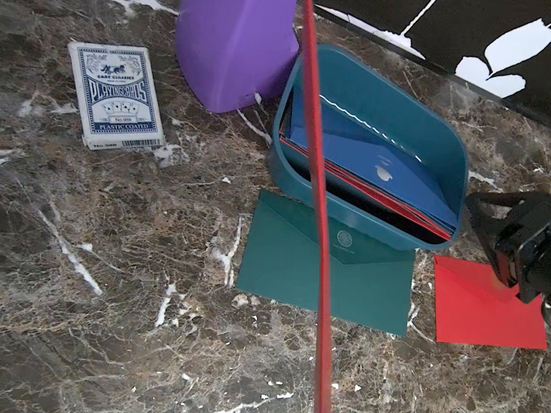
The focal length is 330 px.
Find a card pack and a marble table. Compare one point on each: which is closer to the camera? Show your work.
Card pack: pixel (117, 96), depth ≈ 31.0 cm
Marble table: pixel (58, 325), depth ≈ 27.7 cm
Depths: 27.7 < 31.0
Closer to the camera: marble table
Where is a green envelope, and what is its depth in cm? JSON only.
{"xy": [286, 268], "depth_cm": 36.8}
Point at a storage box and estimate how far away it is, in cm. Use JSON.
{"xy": [408, 119], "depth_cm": 41.3}
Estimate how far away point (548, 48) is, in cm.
51.5
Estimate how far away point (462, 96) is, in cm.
54.5
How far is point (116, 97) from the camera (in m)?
0.309
